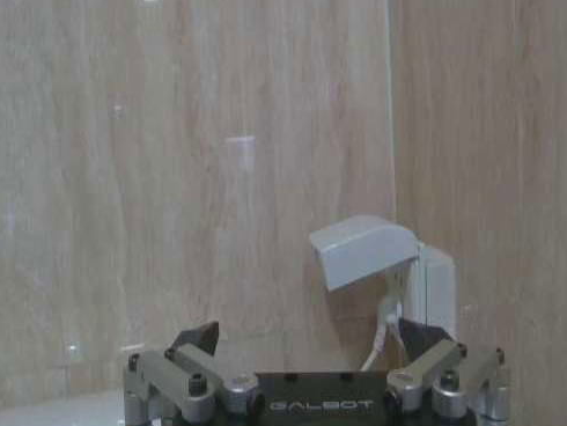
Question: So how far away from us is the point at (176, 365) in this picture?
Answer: I'd estimate 14.6 centimetres.

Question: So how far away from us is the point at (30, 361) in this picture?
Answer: I'd estimate 48.5 centimetres.

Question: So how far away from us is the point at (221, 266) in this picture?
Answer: I'd estimate 51.5 centimetres.

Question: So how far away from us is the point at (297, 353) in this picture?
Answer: I'd estimate 52.4 centimetres.

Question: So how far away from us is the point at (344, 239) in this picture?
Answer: I'd estimate 39.3 centimetres.

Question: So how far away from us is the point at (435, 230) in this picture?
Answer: I'd estimate 44.9 centimetres.

